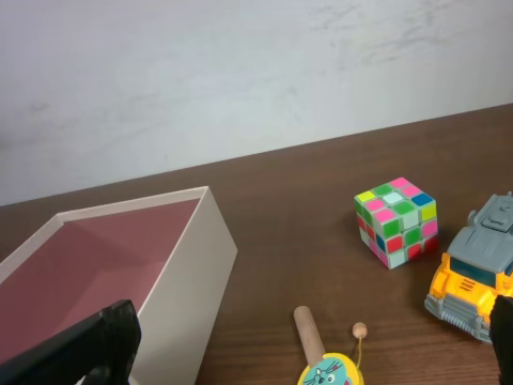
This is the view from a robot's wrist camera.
If the yellow toy truck were shoved to the left across the picture, would it head toward the middle or the edge? Return JSON.
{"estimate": "the middle"}
After rotating the picture half a turn, is the yellow toy truck on the right or left of the multicoloured puzzle cube at pixel x=395, y=208? Return JSON.
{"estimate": "left"}
If the goal is to get the multicoloured puzzle cube at pixel x=395, y=208 nearer the photo's vertical midline, should I tap its right or left side? Return JSON.
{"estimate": "right"}
